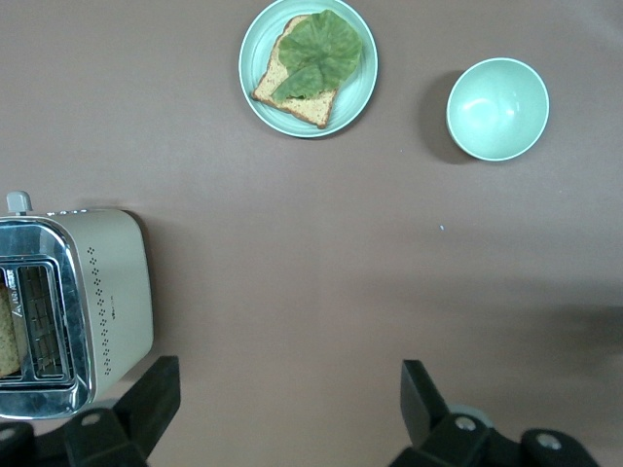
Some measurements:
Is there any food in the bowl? No, the bowl is empty.
Range to the spot at (413, 316)? I need it in cm. Digits only. 59.8
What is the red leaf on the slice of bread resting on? The leaf is green, not red, and it rests on a slice of bread on a plate.
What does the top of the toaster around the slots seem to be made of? It seems to be made of shiny metal.
